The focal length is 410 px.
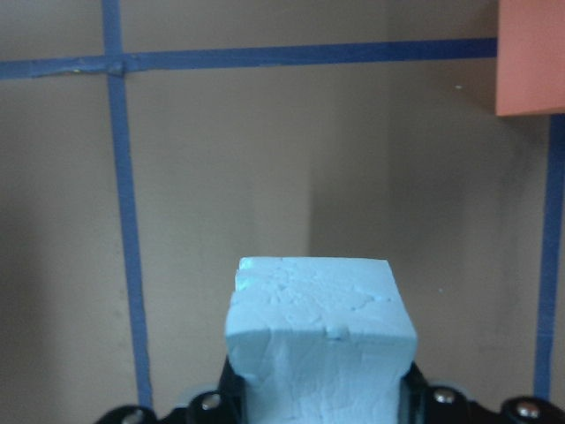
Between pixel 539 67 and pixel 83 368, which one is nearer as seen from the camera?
pixel 539 67

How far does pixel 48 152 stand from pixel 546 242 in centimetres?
29.2

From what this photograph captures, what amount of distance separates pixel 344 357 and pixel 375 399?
15mm

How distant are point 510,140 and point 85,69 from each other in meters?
0.240

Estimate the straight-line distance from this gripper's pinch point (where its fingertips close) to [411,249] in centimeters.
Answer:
10.4

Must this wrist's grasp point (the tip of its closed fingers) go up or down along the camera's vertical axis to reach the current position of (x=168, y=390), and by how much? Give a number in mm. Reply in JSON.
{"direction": "down", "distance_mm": 56}

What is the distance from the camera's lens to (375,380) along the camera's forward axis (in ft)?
0.401

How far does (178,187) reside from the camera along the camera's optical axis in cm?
24.0

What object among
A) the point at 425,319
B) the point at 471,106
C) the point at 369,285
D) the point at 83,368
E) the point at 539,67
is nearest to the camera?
the point at 369,285

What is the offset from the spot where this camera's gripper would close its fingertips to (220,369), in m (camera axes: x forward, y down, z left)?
(0.096, 0.041, 0.052)

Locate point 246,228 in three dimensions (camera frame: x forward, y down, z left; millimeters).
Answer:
(241, 10, 22)

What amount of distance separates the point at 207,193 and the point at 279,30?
0.324 ft

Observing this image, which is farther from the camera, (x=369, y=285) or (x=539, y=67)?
(x=539, y=67)

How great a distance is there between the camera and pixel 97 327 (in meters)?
0.258

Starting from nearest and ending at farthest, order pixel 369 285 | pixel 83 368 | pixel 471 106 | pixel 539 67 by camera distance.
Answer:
pixel 369 285
pixel 539 67
pixel 471 106
pixel 83 368

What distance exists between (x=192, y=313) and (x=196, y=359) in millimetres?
30

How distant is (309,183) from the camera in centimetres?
23.4

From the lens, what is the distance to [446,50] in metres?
0.218

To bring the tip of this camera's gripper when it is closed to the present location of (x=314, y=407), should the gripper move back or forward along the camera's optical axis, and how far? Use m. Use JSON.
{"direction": "back", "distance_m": 0.035}

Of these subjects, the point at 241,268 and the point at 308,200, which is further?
the point at 308,200

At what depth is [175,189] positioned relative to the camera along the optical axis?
9.45 inches

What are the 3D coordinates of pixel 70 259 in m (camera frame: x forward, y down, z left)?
(0.252, 0.029, 0.131)

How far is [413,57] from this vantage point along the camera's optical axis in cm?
22.0

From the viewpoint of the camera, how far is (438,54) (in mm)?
219

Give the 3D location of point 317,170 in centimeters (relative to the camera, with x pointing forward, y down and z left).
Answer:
(23.3, -2.4, -1.9)

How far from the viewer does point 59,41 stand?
231mm

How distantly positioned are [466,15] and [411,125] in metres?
0.062
